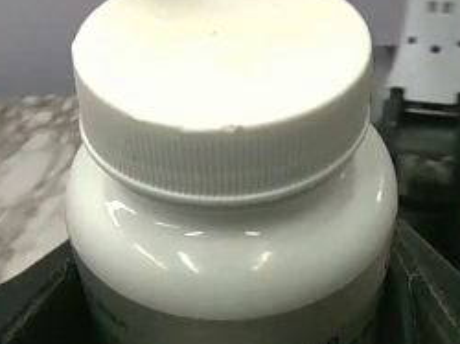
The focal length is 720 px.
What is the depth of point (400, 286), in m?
0.112
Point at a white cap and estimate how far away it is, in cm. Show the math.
Location: (225, 80)
Opposite edges: (78, 86), (370, 86)
Span in pixels = 370 - 78 = 292 px
True span ≈ 3.6 cm
Distance = focal length · true span / span in pixels = 720 · 3.6 / 292 = 8.9 cm
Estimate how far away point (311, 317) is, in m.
0.098
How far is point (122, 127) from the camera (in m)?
0.083
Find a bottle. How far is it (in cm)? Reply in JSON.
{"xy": [232, 177], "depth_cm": 8.4}
